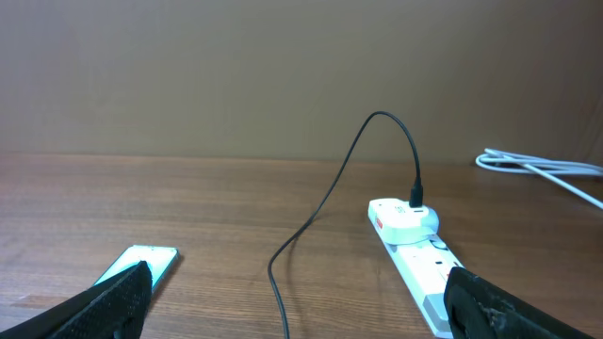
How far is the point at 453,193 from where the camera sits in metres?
0.52

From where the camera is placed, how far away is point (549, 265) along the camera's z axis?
359mm

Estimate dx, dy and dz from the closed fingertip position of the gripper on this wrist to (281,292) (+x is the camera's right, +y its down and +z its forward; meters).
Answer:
(-0.018, 0.098, 0.232)

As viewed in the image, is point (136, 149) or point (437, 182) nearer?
point (437, 182)

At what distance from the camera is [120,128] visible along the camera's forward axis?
25.59 inches

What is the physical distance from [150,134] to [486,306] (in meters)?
0.69

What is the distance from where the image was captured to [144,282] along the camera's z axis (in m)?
0.09

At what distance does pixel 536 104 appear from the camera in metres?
0.57

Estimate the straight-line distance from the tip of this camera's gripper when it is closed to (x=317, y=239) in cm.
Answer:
31.9

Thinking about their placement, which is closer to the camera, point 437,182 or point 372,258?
point 372,258

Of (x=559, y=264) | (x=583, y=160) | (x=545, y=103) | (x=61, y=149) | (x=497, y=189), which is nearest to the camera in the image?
(x=559, y=264)

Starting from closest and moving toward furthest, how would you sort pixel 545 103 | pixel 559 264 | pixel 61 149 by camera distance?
pixel 559 264 → pixel 545 103 → pixel 61 149

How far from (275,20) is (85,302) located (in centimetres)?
55.3

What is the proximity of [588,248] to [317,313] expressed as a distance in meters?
0.36

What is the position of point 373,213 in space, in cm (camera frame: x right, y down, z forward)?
(10.3, 6.1, 42.0)

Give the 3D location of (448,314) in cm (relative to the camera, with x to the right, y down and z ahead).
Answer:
(4.7, 4.5, 9.4)

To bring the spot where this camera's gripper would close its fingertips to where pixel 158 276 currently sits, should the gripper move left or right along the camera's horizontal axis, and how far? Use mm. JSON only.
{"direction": "left", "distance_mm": 154}

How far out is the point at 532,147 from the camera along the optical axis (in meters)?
0.60

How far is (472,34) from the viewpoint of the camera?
0.52 m

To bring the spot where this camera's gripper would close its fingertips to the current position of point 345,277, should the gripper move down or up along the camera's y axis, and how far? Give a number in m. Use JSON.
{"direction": "down", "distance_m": 0.088}

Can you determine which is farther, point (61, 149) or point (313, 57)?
point (61, 149)

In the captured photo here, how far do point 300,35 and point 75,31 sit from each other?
42.4 centimetres

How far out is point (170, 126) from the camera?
0.64 meters

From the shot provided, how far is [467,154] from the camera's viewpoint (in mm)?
621

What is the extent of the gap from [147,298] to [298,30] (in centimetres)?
53.4

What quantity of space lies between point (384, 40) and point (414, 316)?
0.45 meters

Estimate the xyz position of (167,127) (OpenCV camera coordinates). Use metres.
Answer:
(-0.276, -0.087, 0.642)
